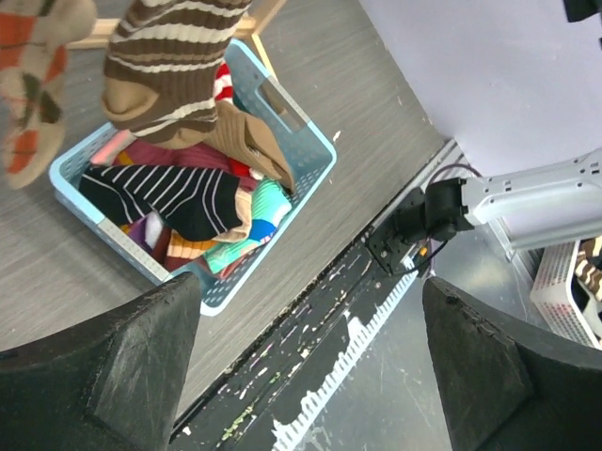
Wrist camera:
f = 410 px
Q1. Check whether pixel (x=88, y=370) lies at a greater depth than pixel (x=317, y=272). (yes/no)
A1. no

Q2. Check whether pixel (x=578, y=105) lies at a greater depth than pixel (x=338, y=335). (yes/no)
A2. yes

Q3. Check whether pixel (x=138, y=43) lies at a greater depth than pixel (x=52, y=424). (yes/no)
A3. yes

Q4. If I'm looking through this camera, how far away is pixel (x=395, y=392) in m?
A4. ~0.636m

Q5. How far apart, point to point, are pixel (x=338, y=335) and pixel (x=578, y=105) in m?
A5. ~0.603m

